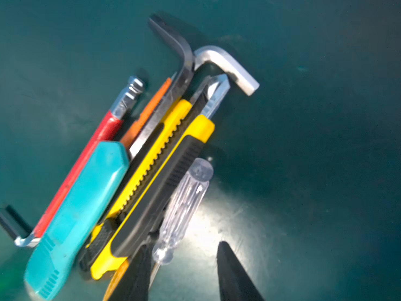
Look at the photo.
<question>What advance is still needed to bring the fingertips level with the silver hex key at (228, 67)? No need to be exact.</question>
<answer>5cm</answer>
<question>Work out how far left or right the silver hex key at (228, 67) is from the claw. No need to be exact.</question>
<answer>3cm right</answer>
